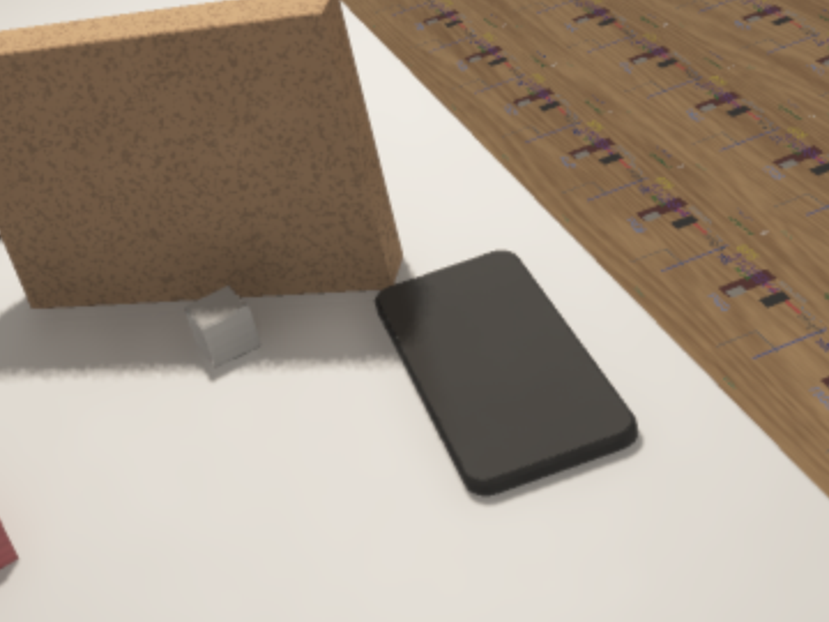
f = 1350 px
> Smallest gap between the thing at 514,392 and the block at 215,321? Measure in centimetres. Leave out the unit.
5.5
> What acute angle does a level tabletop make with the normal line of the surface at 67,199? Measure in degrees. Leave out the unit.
0
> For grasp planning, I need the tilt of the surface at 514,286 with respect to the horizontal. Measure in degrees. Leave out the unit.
0
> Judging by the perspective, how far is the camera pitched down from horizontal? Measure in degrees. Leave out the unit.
35
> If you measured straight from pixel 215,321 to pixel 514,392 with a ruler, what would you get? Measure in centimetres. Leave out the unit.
14.2
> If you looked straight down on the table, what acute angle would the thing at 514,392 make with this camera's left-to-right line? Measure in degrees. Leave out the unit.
73
